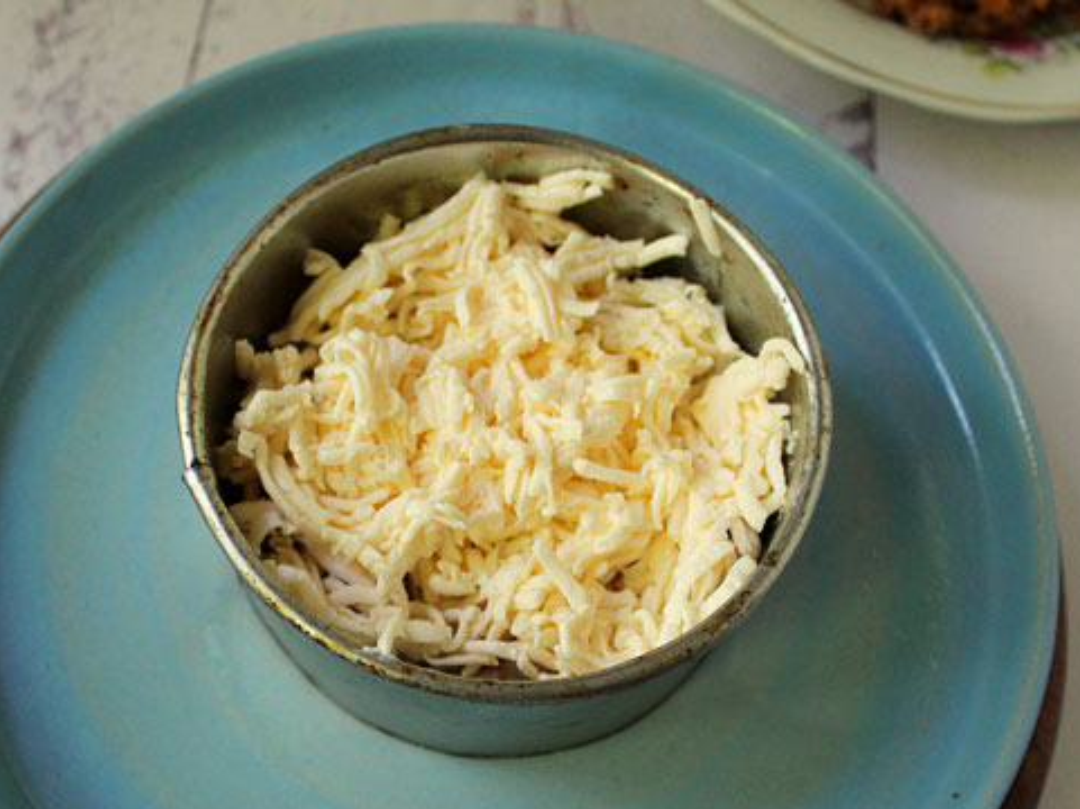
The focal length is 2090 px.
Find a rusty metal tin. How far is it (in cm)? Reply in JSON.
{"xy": [358, 223], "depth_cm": 51.1}
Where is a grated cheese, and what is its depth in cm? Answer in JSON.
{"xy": [510, 439], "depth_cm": 48.6}
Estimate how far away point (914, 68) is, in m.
0.579
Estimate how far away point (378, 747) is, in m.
0.501
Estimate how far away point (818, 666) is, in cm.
51.2
